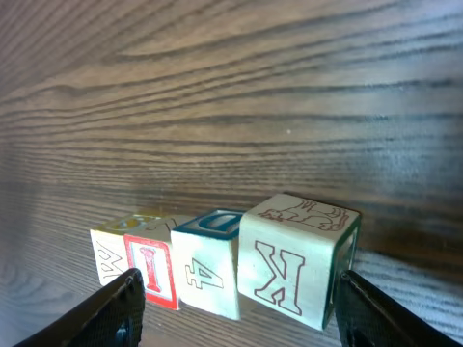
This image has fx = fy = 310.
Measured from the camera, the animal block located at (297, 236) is 9.0cm away.
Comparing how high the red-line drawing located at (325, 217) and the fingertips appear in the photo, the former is higher.
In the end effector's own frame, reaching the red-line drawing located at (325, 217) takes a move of 2.8cm to the right, 1.6cm up and 1.4cm forward.
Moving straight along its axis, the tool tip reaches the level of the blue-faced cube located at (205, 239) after 1.8cm.
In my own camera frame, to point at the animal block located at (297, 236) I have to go up.
